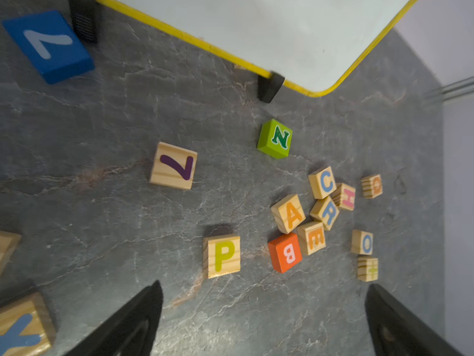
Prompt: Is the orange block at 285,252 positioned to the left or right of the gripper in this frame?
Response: Right, I think.

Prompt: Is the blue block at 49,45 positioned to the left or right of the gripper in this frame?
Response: Left, I think.

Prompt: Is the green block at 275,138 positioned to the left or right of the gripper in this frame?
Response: Right, I think.

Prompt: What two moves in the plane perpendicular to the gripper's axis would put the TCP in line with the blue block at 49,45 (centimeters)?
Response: Aligning the claw with the blue block at 49,45 in the end effector's frame takes 12.7 cm left and 10.0 cm up.

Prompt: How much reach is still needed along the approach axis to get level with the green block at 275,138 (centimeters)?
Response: The green block at 275,138 is 14.4 cm ahead.

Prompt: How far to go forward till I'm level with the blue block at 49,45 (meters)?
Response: 0.086 m in the pointing direction.

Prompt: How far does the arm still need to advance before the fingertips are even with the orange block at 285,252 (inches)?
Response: Around 3.8 in to go.

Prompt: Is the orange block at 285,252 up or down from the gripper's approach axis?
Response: Go down.

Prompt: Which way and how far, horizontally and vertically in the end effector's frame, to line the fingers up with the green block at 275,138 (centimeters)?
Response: The gripper should go 2.0 cm right and 2.8 cm up.

